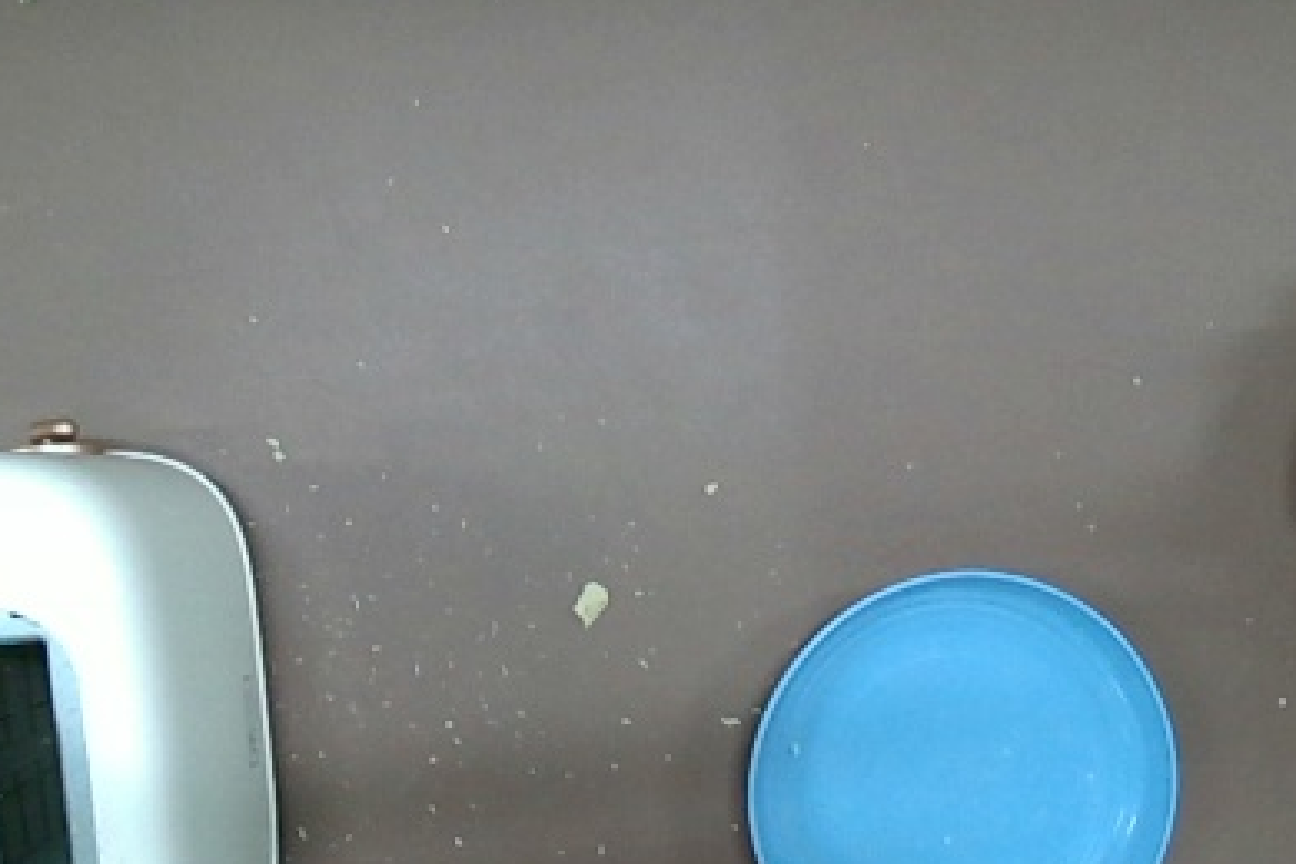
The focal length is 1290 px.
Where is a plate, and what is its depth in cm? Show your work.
Pixel: (965, 746)
Edge pixels: (760, 855), (1167, 720)
Apparent span = √((1167 − 760)² + (855 − 720)²) = 429 px
Real span ≈ 19.5 cm
Distance from the camera = focal length × real span ÷ apparent span = 1290 × 19.5 ÷ 429 = 58.6 cm
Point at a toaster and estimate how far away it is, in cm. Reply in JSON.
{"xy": [58, 579], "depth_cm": 40.9}
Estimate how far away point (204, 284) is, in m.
0.564
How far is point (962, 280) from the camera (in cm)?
58.9
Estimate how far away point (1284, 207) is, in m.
0.598
